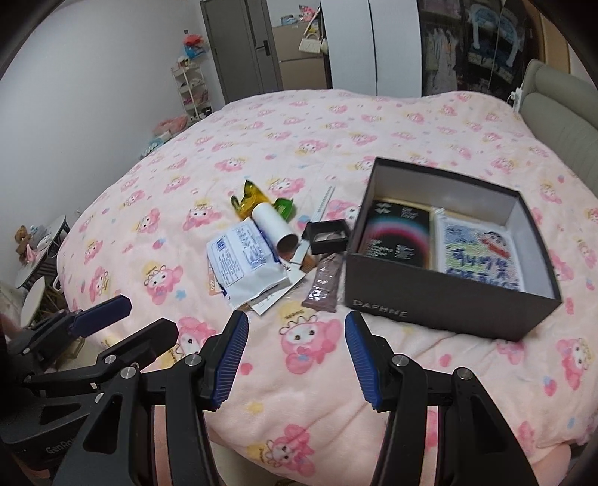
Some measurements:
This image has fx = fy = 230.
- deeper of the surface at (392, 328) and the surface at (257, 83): the surface at (257, 83)
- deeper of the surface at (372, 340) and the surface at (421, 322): the surface at (421, 322)
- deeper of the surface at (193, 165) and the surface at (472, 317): the surface at (193, 165)
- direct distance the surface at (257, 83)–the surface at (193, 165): 234.8 cm
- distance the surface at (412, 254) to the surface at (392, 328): 10.6 cm
